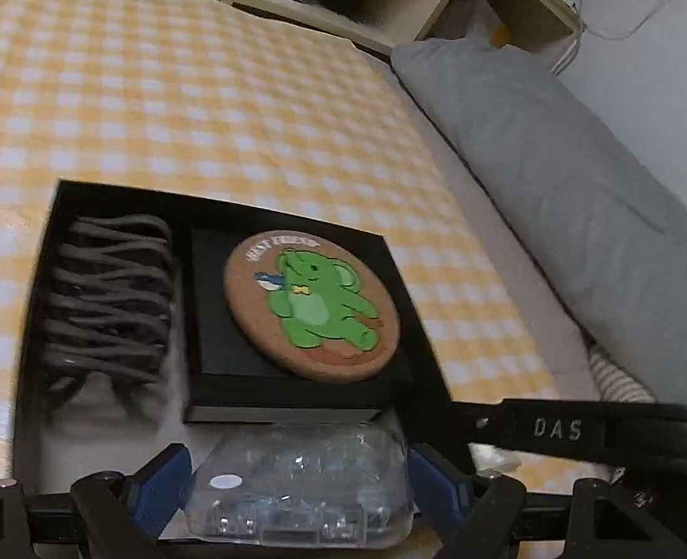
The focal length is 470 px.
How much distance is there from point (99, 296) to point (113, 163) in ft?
0.534

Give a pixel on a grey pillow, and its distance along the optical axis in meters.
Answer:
(585, 211), 0.543 meters

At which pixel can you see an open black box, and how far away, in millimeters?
(38,325), 165 millimeters

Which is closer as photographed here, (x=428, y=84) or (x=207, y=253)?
(x=207, y=253)

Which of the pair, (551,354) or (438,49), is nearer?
(551,354)

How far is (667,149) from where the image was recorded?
722mm

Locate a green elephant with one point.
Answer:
[311, 306]

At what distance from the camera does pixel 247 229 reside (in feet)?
0.861

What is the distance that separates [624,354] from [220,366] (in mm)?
477

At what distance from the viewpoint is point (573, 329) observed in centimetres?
54.7

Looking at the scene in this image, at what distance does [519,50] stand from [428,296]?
0.665m

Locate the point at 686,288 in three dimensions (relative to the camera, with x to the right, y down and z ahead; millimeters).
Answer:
(434, -5, 476)

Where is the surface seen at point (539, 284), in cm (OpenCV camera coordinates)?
(25.2, 0.0, 56.6)

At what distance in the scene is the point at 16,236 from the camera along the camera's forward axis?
0.774 ft

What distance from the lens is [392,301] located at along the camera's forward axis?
0.894 ft

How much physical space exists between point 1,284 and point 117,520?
21.1 centimetres

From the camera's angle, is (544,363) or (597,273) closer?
(544,363)

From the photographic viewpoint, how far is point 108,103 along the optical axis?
34.9 cm

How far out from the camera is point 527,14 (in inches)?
36.73

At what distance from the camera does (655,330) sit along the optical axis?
1.493 feet
